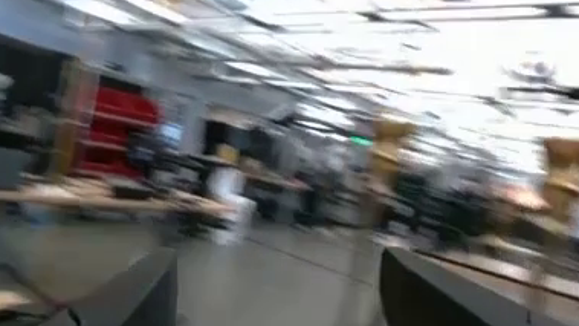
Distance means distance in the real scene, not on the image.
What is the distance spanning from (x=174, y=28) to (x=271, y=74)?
1171 mm

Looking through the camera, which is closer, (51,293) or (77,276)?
(51,293)

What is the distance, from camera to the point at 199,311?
327.2 cm

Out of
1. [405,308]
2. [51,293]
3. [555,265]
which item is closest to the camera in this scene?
[405,308]

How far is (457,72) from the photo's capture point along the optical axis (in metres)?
4.649

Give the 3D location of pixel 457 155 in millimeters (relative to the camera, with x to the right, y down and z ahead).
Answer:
(1537, -65, 4828)

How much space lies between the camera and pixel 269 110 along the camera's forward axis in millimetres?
5865

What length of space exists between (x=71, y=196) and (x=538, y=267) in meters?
2.326

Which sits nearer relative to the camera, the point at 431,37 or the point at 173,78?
the point at 431,37

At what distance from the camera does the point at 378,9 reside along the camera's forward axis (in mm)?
4662

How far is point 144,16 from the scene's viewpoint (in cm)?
510.9

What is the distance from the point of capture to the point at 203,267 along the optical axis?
4356 millimetres

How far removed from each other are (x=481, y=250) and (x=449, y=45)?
2.413m

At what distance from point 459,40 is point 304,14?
144.5 centimetres

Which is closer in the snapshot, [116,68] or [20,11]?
[20,11]

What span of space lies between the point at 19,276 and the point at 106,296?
3.648 m

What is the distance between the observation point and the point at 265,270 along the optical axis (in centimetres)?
466.9

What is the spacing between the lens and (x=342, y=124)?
576.5 centimetres

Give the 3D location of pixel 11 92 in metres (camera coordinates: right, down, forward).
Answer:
(-2.520, -0.643, 4.233)

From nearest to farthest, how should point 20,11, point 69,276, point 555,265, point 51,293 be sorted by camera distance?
point 555,265, point 51,293, point 69,276, point 20,11

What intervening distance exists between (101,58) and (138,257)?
2.097 metres

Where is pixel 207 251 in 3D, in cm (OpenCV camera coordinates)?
(-83.0, 88.3, 485.6)

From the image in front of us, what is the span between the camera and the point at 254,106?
19.165 feet
